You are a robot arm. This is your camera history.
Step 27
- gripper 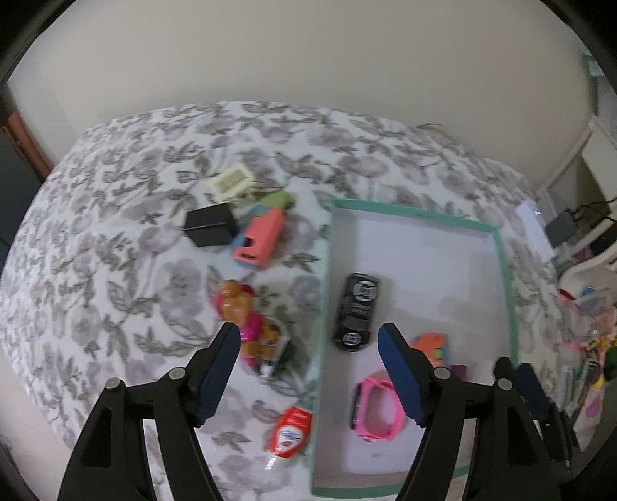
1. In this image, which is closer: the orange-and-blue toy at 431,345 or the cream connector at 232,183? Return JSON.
{"estimate": "orange-and-blue toy"}
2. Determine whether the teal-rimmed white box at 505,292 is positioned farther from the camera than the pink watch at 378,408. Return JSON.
{"estimate": true}
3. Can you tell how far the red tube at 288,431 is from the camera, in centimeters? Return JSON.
{"estimate_cm": 16.5}
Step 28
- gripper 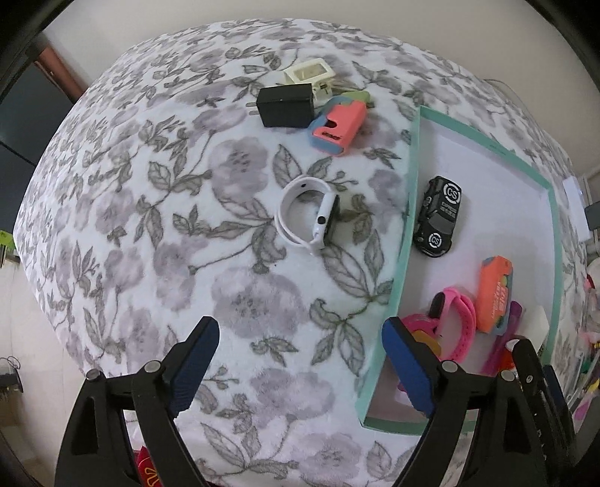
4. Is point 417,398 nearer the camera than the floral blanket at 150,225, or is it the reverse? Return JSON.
{"estimate": "point 417,398"}
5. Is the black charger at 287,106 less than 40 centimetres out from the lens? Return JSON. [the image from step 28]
{"estimate": true}
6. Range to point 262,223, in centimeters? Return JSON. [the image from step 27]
{"estimate_cm": 24.5}
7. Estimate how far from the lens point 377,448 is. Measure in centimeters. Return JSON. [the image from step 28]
{"estimate_cm": 14.6}
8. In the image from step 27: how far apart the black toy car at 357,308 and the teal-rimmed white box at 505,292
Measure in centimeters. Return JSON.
{"estimate_cm": 20.6}
